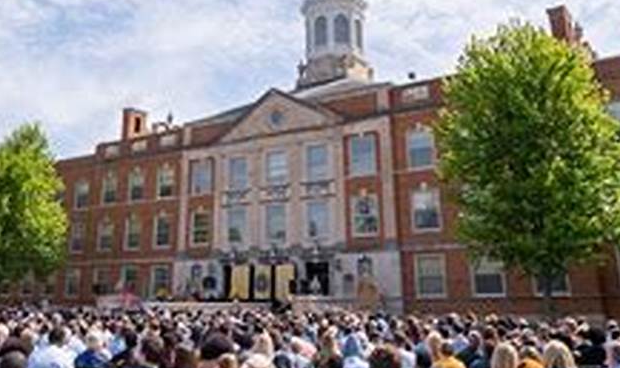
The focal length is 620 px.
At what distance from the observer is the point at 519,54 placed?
79.7 ft

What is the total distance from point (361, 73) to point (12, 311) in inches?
1243

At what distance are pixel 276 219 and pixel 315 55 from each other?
17.3 m

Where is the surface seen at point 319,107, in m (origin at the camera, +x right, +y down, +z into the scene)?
(0.55, -4.56, 36.56)

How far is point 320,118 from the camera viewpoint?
36.5 m

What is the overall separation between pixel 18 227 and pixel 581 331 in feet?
124

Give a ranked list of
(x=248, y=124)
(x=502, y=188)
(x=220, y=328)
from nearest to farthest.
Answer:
(x=220, y=328), (x=502, y=188), (x=248, y=124)

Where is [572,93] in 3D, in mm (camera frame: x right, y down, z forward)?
(9912, -3456, 23557)

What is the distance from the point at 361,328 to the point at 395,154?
66.0 ft

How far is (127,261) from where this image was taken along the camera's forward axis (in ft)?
138

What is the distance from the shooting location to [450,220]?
1233 inches

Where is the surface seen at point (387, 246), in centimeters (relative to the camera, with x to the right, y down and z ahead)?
(396, 313, 3252)

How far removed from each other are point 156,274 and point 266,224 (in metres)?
8.60

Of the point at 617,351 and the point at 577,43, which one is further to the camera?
the point at 577,43

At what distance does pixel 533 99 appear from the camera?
77.2 feet

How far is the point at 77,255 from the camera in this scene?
44972 millimetres

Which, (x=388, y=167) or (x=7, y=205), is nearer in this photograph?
(x=388, y=167)

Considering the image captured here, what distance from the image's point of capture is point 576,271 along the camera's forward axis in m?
27.4

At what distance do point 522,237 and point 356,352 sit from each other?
13.1 m

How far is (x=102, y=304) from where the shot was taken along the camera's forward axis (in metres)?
40.0

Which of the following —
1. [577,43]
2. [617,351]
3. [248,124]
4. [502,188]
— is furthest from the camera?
[248,124]

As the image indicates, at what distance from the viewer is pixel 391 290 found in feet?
104
